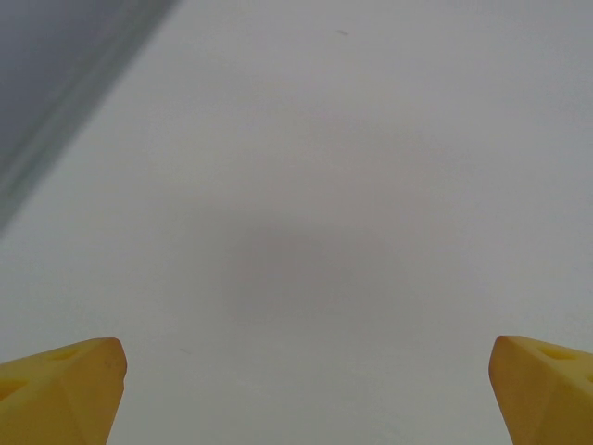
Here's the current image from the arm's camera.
Weighing pixel (135, 304) against pixel (538, 372) for camera distance, the nearer is pixel (538, 372).
Along the camera's viewing axis, pixel (535, 427) is 7.6 centimetres out.
The camera sees pixel (160, 329) at a depth of 20.1 centimetres.
Along the camera's viewing axis, pixel (200, 371) is 19.3 centimetres out.
The distance between the lens and pixel (487, 298) is 21.4 centimetres.
The estimated depth of pixel (185, 280) from the camera is 21.4 centimetres.
The real-world distance between pixel (200, 371) and pixel (487, 298) is approximately 16.9 centimetres.
